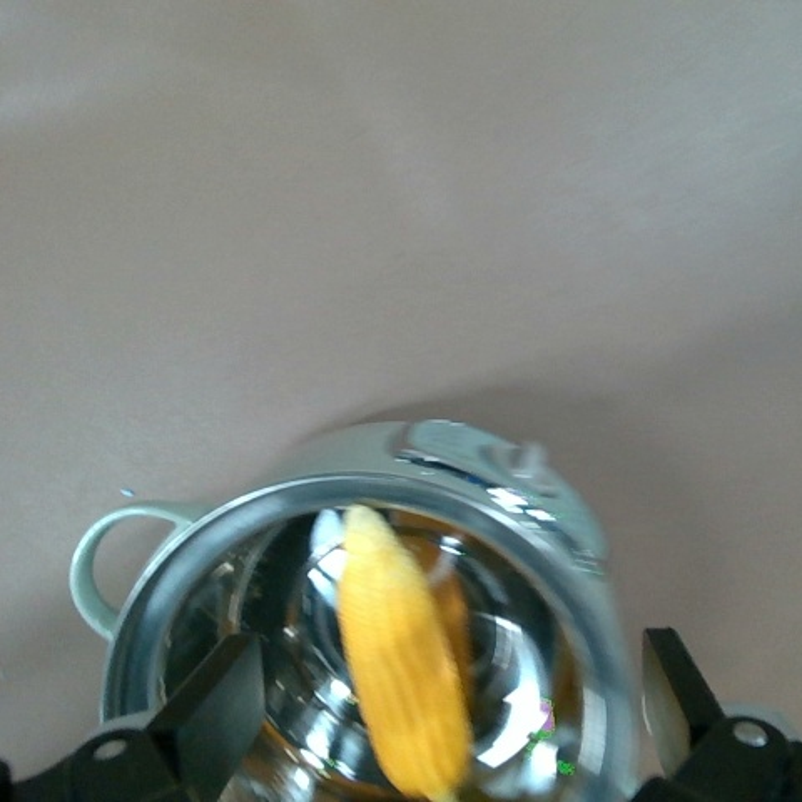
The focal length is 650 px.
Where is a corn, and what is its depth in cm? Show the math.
Position in the image: (403, 669)
Endpoints: (351, 671), (447, 639)
Apparent size = sqrt((447 - 351)**2 + (671 - 639)**2) = 101 px
True size ~ 4.7 cm
Depth = focal length * true size / apparent size = 650 * 4.7 / 101 = 30.2 cm
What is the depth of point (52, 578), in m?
0.42
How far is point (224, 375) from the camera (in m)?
0.40
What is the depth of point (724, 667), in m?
0.41
